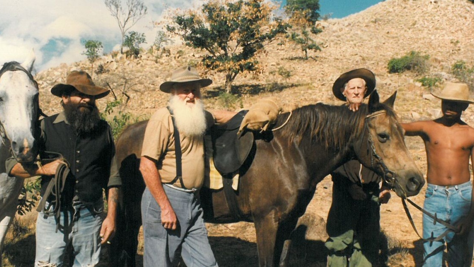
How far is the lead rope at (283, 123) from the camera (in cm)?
368.6
